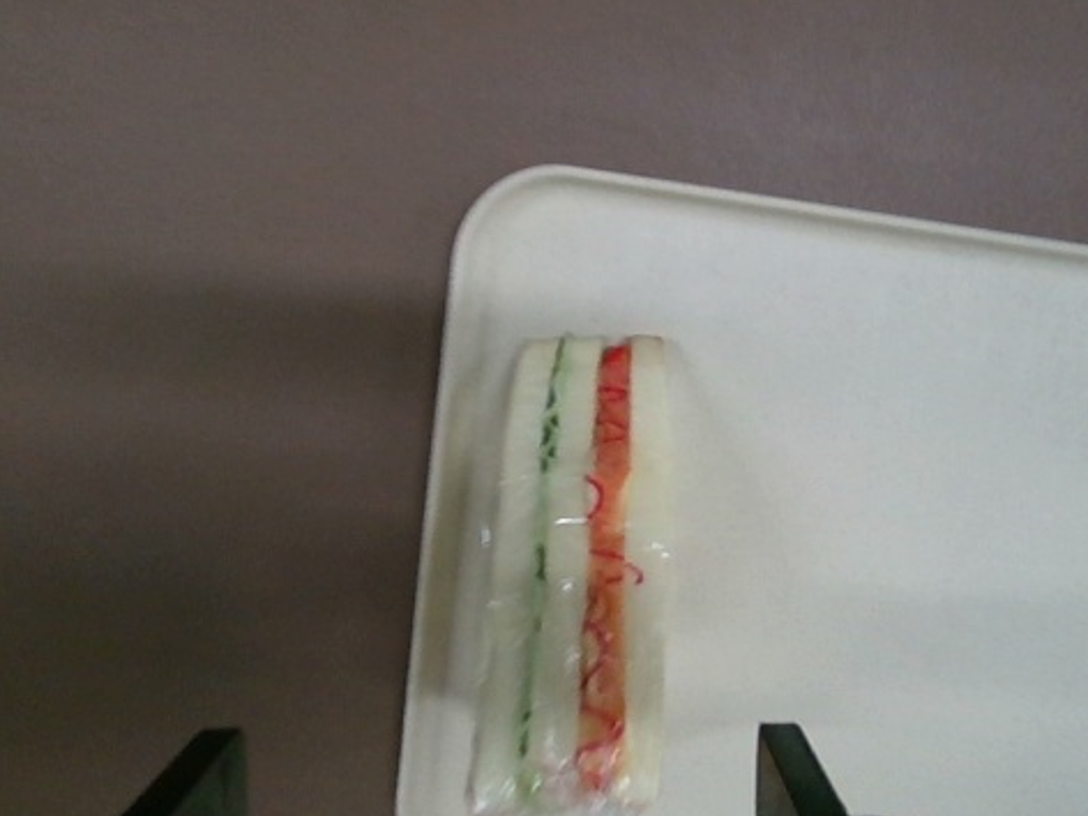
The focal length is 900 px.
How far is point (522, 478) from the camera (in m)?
0.25
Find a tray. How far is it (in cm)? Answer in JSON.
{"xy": [1022, 496], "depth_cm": 31.5}
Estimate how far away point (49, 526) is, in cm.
31.6
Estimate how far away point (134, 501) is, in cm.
31.5
